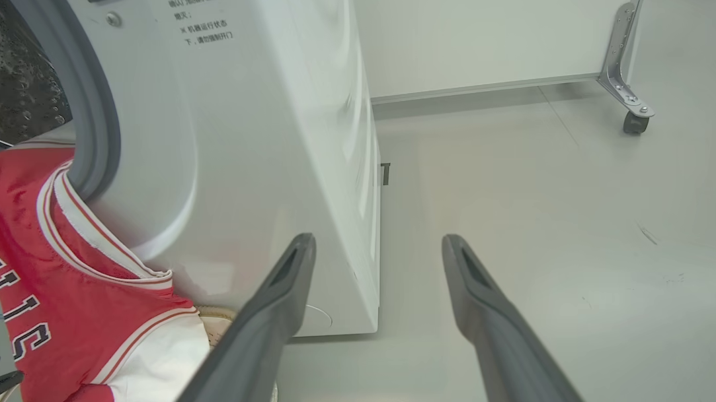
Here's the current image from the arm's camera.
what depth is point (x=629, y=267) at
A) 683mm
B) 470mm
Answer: B
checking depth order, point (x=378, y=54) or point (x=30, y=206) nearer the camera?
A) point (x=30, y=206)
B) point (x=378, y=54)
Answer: A
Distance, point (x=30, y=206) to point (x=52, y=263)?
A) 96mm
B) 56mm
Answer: B
